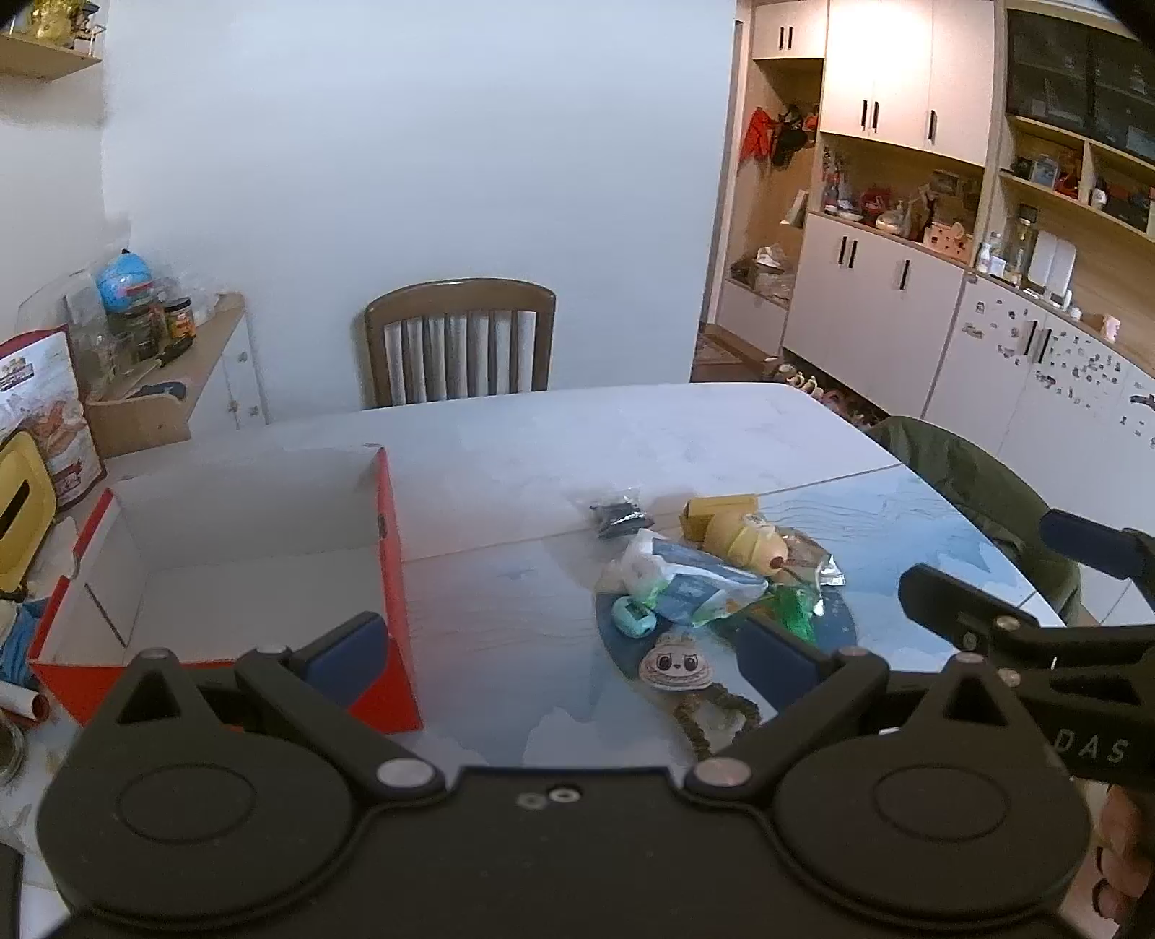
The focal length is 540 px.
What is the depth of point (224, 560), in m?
0.442
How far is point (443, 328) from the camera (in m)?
1.238
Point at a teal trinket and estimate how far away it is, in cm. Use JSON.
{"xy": [634, 618], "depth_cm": 42.2}
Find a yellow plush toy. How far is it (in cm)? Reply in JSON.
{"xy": [748, 542], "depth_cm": 44.3}
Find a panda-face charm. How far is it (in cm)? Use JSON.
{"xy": [676, 665], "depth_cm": 37.3}
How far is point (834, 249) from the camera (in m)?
2.267
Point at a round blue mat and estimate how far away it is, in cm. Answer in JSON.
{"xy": [838, 629], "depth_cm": 44.3}
